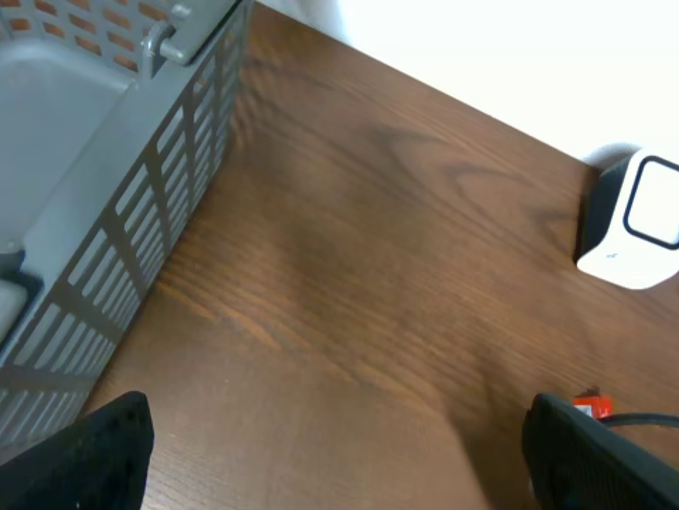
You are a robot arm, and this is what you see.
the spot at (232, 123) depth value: 19 inches
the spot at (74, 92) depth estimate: 17 inches
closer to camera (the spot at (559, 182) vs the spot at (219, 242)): the spot at (219, 242)
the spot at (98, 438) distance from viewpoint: 3 inches
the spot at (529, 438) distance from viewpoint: 4 inches
